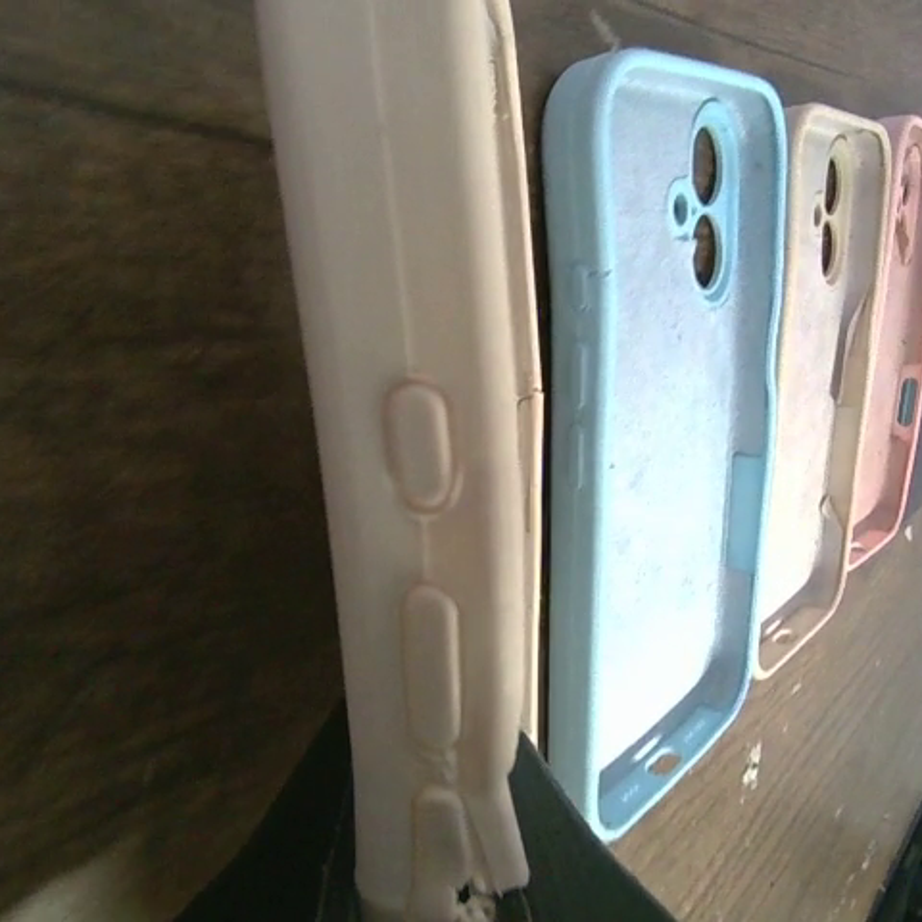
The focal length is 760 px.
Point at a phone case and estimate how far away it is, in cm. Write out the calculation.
Pixel: (665, 331)
Endpoints: (664, 54), (664, 790)
Apparent size = 790 - 54 = 736 px
Physical size: about 15.2 cm
Depth = focal length * physical size / apparent size = 760 * 15.2 / 736 = 15.7 cm
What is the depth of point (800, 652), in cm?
27.8
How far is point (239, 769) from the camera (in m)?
0.097
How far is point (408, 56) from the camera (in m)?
0.038
